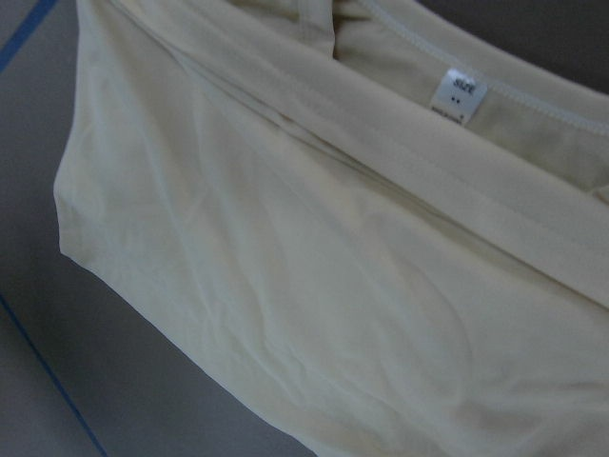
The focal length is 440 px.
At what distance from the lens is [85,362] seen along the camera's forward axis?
436mm

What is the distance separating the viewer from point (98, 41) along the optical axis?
265mm

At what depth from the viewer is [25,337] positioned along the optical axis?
1.536 ft

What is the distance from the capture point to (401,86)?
21.6 centimetres

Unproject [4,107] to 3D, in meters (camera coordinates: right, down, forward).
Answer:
(-0.241, -0.096, 0.350)

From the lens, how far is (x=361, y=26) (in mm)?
213

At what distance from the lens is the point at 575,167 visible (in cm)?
20.0

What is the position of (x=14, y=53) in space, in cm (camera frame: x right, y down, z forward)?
(-21.5, -12.8, 32.3)

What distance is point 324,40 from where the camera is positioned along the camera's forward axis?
0.716 ft

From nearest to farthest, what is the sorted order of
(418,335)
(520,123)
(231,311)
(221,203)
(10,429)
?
(520,123)
(418,335)
(221,203)
(231,311)
(10,429)

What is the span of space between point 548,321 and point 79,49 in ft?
1.021

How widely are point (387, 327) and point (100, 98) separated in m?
0.230

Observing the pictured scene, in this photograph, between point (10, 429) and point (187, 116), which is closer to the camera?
point (187, 116)

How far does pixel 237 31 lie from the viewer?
0.756 ft

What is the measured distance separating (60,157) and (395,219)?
27.0cm

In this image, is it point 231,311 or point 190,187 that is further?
point 231,311

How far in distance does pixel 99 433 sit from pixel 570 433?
453 millimetres

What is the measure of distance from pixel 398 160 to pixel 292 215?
7.2cm

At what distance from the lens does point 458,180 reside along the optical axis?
21.3cm

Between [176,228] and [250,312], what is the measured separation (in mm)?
77

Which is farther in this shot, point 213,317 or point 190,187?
point 213,317

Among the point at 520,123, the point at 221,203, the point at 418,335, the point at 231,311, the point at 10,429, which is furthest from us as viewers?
the point at 10,429

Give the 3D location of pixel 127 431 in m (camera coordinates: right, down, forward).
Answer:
(-0.182, 0.209, 0.449)
